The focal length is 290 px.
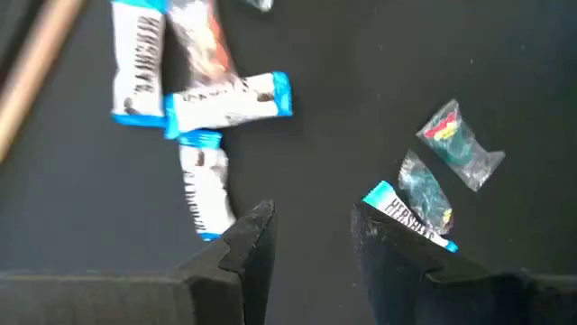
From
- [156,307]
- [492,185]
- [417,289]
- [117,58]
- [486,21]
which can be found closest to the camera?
[156,307]

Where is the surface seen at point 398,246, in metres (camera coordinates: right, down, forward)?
(0.026, 0.020, 0.071)

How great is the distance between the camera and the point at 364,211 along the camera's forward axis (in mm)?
93

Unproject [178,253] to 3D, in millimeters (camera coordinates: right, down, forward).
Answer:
(-95, 75, 246)

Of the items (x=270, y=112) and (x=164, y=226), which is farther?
(x=164, y=226)

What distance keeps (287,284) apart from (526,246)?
22.8 centimetres

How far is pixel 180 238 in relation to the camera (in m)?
0.24

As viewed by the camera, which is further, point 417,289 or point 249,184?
point 249,184

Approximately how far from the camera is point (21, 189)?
0.23 meters

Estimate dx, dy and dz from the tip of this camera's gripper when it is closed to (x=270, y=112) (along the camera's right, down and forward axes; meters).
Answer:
(-0.024, -0.057, 0.100)

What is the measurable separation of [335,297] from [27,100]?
294mm

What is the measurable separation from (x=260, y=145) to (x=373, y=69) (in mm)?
107

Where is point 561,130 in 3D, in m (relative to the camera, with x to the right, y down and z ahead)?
(0.235, -0.030, 0.251)

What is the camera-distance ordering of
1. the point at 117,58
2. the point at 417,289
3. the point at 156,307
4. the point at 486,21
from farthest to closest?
the point at 486,21
the point at 117,58
the point at 417,289
the point at 156,307

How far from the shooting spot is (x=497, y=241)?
0.882 feet

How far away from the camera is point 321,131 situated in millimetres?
235

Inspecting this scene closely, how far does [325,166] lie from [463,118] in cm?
12.2

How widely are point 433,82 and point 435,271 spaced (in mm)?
213

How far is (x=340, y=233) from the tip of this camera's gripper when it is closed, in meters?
0.15

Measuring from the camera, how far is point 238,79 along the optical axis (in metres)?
0.21

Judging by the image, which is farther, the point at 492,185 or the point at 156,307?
the point at 492,185

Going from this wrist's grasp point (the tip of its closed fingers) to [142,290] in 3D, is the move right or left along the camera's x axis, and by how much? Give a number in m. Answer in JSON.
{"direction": "left", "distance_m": 0.027}

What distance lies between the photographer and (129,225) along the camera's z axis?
0.24 metres

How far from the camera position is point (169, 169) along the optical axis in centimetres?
23.1

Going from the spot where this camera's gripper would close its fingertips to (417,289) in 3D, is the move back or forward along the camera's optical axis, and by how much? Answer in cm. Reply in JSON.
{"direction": "back", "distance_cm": 4.6}

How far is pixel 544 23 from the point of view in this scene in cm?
23.0

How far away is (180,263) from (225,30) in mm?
191
